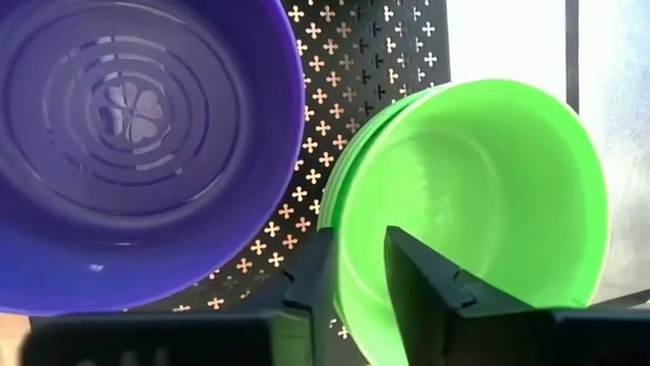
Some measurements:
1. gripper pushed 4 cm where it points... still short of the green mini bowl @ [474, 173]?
Yes
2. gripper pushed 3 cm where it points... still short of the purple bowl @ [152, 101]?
Yes
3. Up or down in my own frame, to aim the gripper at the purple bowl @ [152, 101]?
up
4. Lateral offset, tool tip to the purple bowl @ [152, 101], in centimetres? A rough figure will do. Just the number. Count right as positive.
-9
